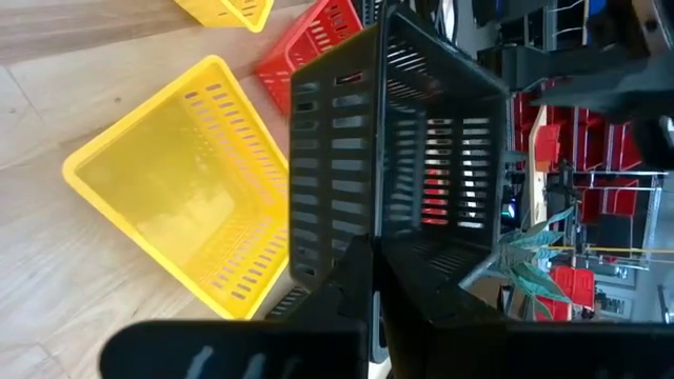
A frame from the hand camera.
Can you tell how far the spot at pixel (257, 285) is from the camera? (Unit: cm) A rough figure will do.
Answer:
approx. 25 centimetres
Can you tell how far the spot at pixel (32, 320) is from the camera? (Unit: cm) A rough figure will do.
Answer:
approx. 18 centimetres
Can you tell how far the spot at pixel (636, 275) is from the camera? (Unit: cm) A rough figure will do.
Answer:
approx. 374 centimetres
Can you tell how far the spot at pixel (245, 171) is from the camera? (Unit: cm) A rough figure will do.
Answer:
approx. 28 centimetres
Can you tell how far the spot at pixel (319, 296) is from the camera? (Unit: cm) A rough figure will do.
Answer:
approx. 7 centimetres
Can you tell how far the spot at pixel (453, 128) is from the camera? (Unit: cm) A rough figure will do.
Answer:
approx. 22 centimetres
